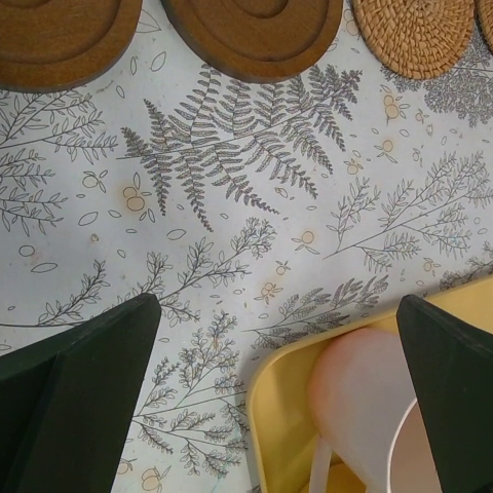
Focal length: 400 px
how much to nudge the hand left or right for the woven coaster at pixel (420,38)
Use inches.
3.8 in right.

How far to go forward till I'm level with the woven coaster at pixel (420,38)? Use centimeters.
Approximately 20.7 cm.

